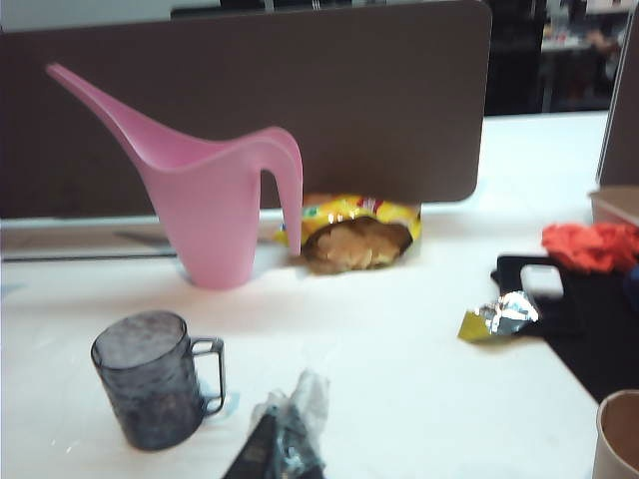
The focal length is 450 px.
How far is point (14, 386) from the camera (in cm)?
48.3
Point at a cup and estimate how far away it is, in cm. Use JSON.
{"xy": [150, 378], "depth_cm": 36.1}
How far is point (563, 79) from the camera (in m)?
3.504
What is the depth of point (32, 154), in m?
0.796
